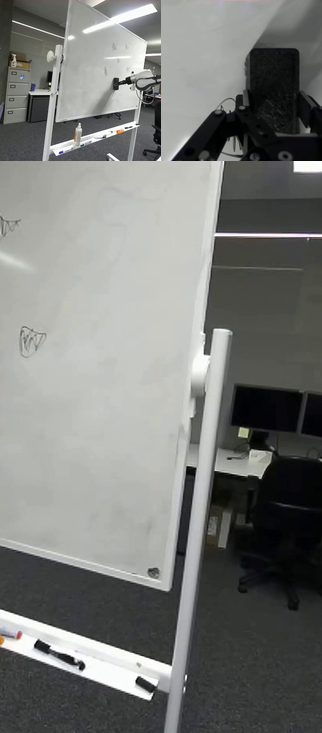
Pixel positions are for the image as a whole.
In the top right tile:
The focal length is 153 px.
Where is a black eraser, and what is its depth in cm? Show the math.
Location: (274, 67)
Endpoints: (249, 91), (298, 91)
Span in the image = 298 - 249 = 49 px
Physical span ~ 5.0 cm
Depth = focal length * physical span / span in the image = 153 * 5.0 / 49 = 15.6 cm
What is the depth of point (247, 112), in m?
0.119
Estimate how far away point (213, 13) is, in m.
0.180
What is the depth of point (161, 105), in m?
0.167
